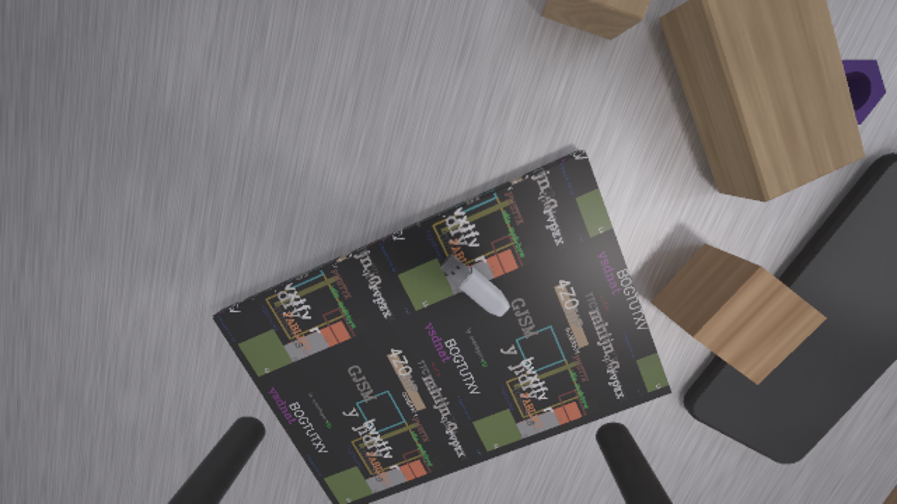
State the distance between the gripper fingertips and the cube located at (737, 311).
Answer: The Euclidean distance from the gripper fingertips to the cube located at (737, 311) is 13.7 cm.
Determine if the end effector, advanced 10 cm along its pointing direction, would still be short of the plug.
Answer: No.
Tell me whether the block located at (764, 91) is above or below the gripper axis in the wrist view, and how far.
Answer: To bring the jaws onto the block located at (764, 91) vertically in the wrist view, the gripper should travel 11.0 cm up.
